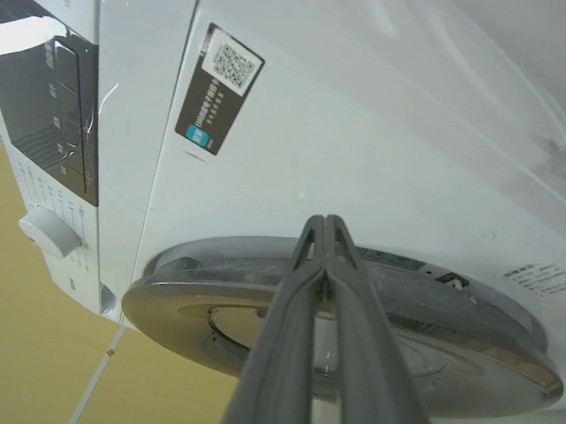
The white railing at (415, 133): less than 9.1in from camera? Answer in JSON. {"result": null}
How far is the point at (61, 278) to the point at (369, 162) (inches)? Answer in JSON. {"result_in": 21.4}
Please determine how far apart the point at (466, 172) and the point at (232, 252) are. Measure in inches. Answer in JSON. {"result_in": 7.1}
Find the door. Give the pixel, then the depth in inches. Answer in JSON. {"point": [449, 332], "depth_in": 6.9}
